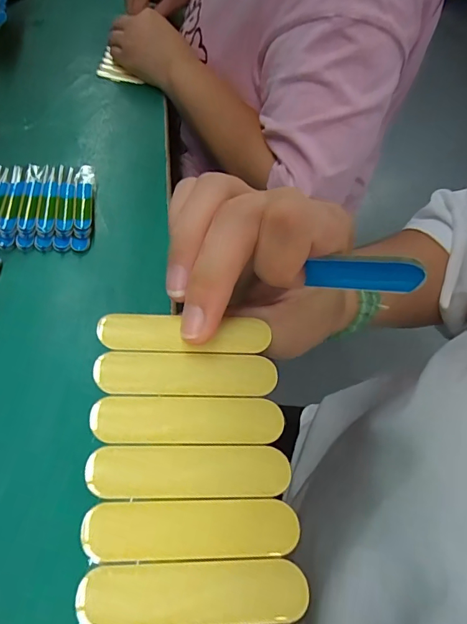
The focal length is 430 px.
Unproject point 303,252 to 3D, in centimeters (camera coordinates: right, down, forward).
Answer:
(2.2, -2.1, 14.8)

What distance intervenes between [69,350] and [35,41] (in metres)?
0.451

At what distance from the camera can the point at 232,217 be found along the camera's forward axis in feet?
0.487

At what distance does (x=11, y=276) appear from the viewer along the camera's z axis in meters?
0.328

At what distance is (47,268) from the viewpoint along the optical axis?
34.0 centimetres

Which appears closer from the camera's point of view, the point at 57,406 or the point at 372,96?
the point at 57,406

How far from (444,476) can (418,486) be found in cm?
1.5

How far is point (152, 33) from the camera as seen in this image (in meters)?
0.449

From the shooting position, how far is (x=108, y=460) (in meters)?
0.130

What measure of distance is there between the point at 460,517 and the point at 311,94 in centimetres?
32.7

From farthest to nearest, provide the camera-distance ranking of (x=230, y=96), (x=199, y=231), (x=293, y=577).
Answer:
(x=230, y=96)
(x=199, y=231)
(x=293, y=577)

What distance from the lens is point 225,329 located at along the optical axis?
159 millimetres

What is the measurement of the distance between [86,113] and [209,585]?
0.472 metres

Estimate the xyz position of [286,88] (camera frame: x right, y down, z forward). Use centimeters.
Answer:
(4.5, -20.2, 38.3)

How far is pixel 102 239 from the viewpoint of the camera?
0.367m

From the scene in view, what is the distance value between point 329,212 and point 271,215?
2.2cm

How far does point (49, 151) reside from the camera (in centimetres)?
40.1

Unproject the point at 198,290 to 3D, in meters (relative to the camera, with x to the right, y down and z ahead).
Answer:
(-0.013, -0.008, 0.147)

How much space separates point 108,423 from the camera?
0.134 metres

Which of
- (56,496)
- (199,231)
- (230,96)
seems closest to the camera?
(199,231)

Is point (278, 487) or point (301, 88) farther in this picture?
point (301, 88)

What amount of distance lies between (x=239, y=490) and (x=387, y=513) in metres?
0.125

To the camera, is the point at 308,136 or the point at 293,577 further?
the point at 308,136
